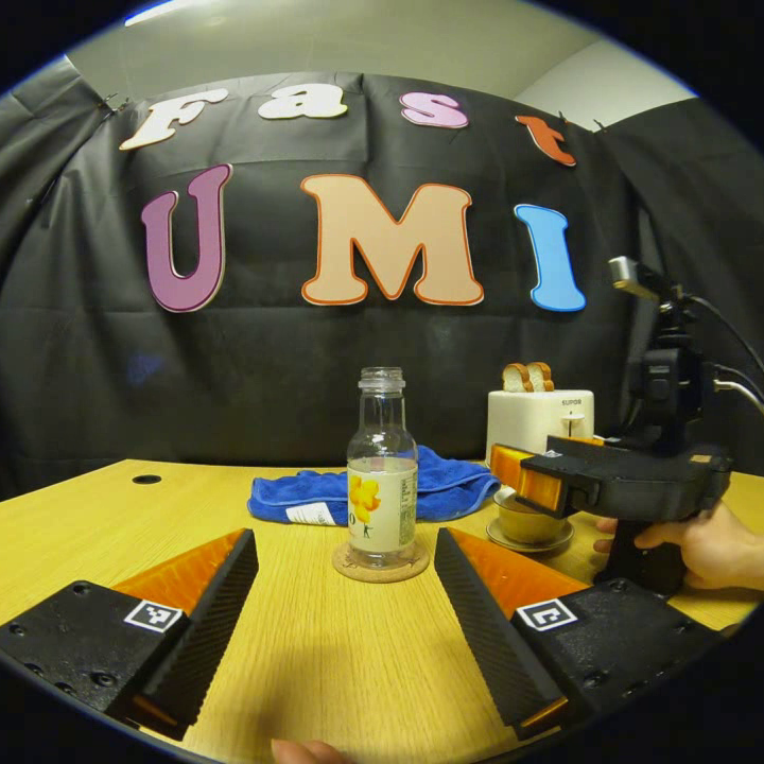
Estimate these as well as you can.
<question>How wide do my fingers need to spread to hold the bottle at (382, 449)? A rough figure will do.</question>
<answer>5 centimetres</answer>
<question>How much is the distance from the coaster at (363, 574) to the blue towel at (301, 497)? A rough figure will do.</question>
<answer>18 centimetres</answer>
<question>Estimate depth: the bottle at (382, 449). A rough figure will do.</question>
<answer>26 centimetres</answer>
